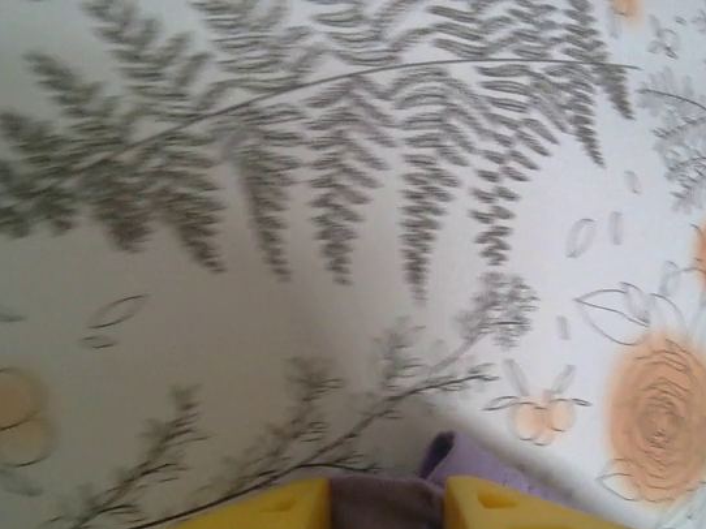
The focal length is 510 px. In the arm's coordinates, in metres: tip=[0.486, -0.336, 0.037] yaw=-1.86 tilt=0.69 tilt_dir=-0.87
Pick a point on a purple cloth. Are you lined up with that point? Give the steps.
Purple cloth: pixel (478, 459)
Going straight down, the gripper lands at: (370, 490)
Offset right in the picture ≈ 0.026 m
Offset up in the picture ≈ 0.004 m
Picture right, in the arm's axes = (cos(yaw), sin(yaw)) = (cos(-1.86), sin(-1.86)) = (-0.285, -0.958)
Picture up, in the arm's axes = (-sin(yaw), cos(yaw)) = (0.958, -0.285)
Move = offset right × picture right + offset up × picture up = 0.026 × (-0.285, -0.958) + 0.004 × (0.958, -0.285) = (-0.004, -0.026) m
Goal = tip + move = (0.486, -0.336) + (-0.004, -0.026) = (0.482, -0.362) m
Length of the move = √((-0.004)² + (-0.026)²) = 0.026 m
Lined up (within 0.02 m)? 0.026 ≥ 0.02, so no
